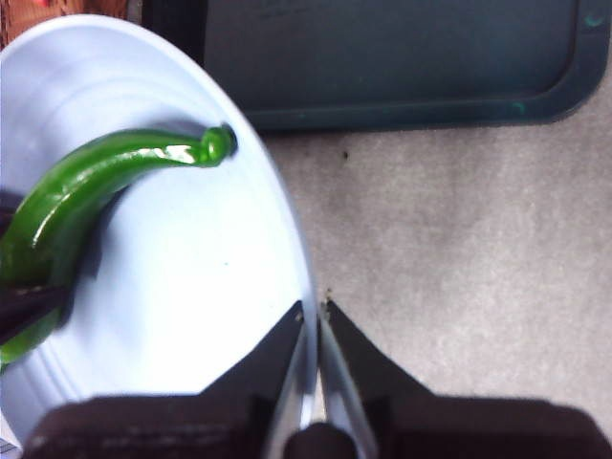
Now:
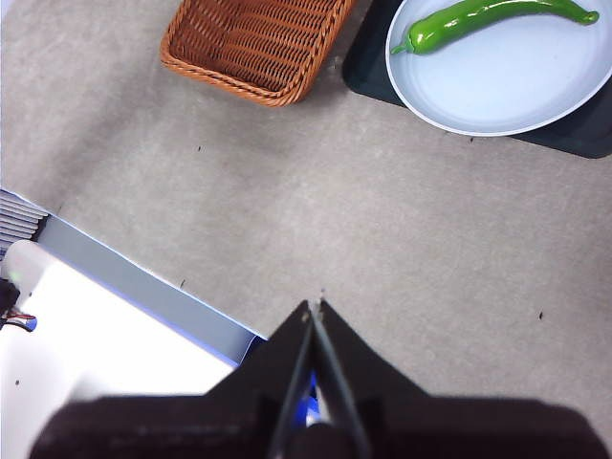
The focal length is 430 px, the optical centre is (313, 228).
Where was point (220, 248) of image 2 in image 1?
hidden
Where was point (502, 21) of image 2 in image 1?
out of view
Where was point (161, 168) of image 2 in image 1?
hidden
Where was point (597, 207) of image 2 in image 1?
[591, 216]
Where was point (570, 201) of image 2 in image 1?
[538, 218]
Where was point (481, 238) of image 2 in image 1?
[414, 323]
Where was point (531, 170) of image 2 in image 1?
[453, 181]
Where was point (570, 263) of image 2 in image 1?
[576, 336]
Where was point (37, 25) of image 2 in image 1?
out of view
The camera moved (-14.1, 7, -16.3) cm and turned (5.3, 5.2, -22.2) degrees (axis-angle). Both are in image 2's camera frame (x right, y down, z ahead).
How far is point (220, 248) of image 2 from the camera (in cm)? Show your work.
Same point in image 1: hidden, so can't triangulate
Depth: about 46.6 cm
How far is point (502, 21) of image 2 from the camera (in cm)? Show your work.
Same point in image 1: out of view, so can't triangulate
Depth: about 40.9 cm
